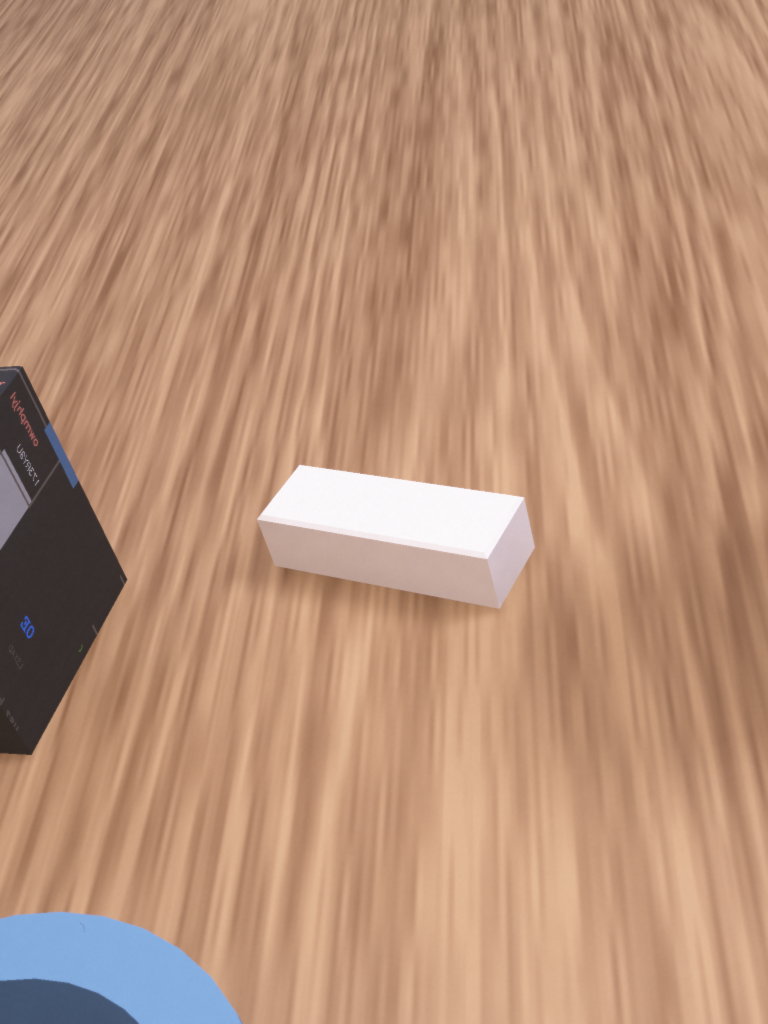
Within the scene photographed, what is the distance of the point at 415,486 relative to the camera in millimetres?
354

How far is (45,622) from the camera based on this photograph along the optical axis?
344mm

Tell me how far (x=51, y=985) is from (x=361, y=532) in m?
0.150

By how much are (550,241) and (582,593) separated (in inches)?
7.33

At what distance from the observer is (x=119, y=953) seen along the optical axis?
22.8 cm

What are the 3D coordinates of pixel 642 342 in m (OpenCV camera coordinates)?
(0.082, -0.054, 0.416)

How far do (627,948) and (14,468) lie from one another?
18.8 centimetres

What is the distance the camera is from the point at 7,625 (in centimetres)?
32.9

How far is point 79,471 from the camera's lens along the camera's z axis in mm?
435

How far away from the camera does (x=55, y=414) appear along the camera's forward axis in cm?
46.7

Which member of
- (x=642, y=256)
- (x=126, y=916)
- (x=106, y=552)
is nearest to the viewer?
(x=126, y=916)

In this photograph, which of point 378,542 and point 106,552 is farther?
point 106,552

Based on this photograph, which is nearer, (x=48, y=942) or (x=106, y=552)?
(x=48, y=942)

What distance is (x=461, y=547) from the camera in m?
0.331

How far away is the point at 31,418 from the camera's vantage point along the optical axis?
1.114 ft

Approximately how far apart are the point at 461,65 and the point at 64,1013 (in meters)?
0.506

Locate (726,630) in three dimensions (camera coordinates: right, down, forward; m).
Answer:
(0.083, 0.029, 0.315)

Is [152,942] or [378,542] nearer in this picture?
[152,942]

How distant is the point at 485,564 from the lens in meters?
0.328

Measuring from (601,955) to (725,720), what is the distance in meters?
0.065

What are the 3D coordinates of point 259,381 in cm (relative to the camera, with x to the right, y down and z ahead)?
(-4.3, -4.5, 45.2)

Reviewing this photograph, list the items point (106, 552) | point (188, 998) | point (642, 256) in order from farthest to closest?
1. point (642, 256)
2. point (106, 552)
3. point (188, 998)

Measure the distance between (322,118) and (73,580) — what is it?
33.6 cm
